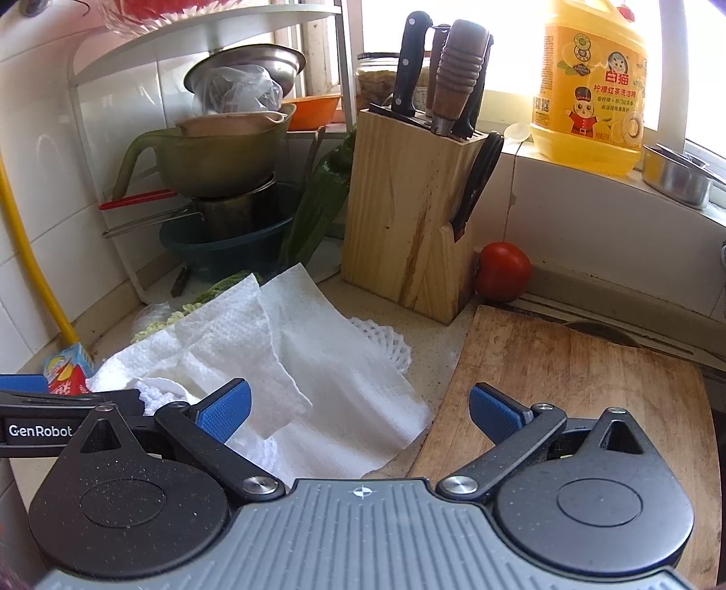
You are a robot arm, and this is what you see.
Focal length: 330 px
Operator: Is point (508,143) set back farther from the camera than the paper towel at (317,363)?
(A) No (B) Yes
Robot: B
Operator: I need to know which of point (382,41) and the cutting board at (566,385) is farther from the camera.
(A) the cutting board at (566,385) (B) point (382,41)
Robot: B
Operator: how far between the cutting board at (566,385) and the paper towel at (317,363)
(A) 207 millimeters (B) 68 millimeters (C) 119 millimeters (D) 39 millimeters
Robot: A
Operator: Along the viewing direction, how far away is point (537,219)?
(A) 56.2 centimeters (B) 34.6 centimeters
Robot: B
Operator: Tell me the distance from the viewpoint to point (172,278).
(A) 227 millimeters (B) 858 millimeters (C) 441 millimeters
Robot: C
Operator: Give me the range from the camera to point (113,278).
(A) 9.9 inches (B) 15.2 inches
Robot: B
